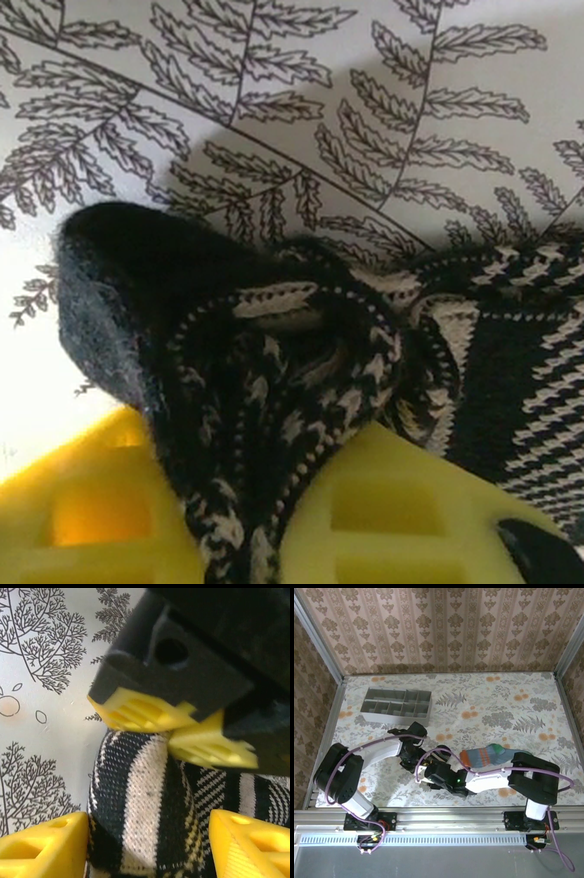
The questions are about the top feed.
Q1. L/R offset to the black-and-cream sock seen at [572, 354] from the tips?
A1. 4.9 cm right

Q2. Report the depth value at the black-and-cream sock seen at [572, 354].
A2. 9.9 cm

